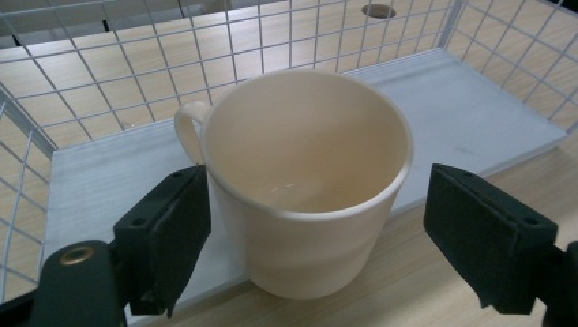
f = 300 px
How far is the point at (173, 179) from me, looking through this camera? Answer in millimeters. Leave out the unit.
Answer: 88
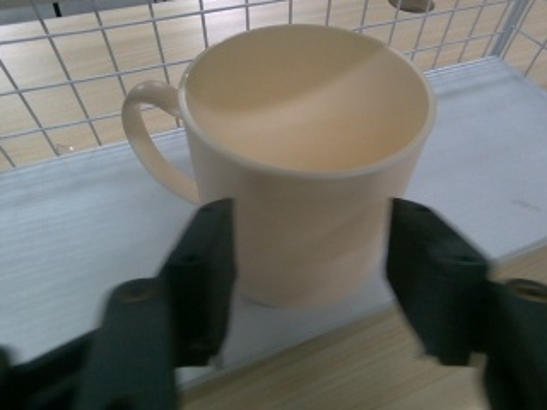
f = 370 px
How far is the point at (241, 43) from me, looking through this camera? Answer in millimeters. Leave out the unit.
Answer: 142
